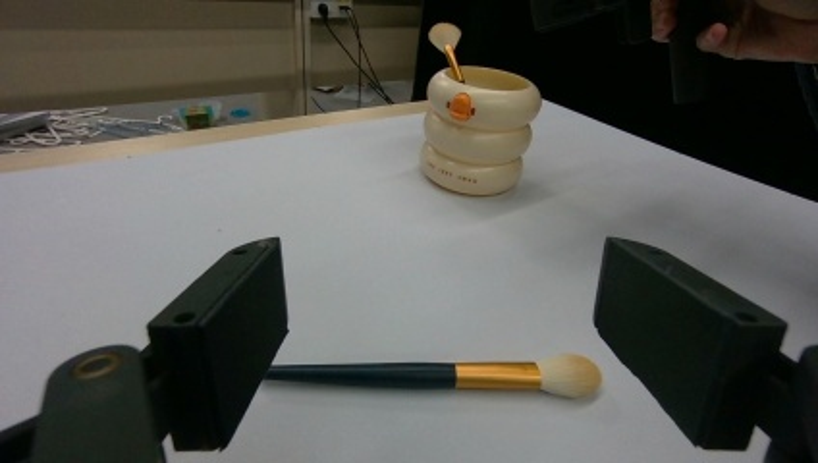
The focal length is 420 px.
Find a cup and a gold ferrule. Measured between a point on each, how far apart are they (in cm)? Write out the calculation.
Cup: pixel (485, 108), depth ≈ 34.5 cm
Gold ferrule: pixel (506, 375), depth ≈ 22.2 cm
Gap in the image plane ≈ 17.8 cm
Depth gap = 34.5 - 22.2 = 12.3 cm
Total distance = √(gap in the image plane² + depth gap²) = √(17.8² + 12.3²) = 21.6 cm
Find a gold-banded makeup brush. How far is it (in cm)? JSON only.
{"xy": [564, 375], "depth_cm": 22.0}
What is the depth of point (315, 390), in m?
0.214
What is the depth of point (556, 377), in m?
0.221
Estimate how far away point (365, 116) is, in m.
0.615
